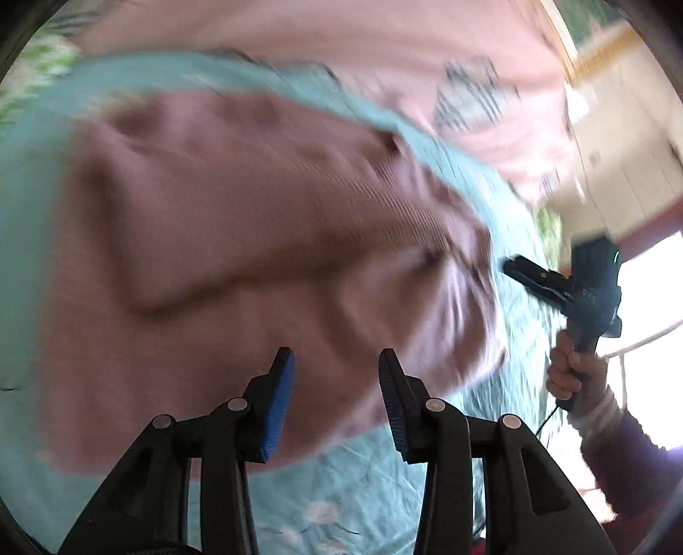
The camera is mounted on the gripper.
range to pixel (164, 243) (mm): 127
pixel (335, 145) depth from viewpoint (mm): 236
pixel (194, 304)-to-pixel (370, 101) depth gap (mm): 156
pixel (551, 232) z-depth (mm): 1064
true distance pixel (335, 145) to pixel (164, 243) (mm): 187
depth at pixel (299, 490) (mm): 150
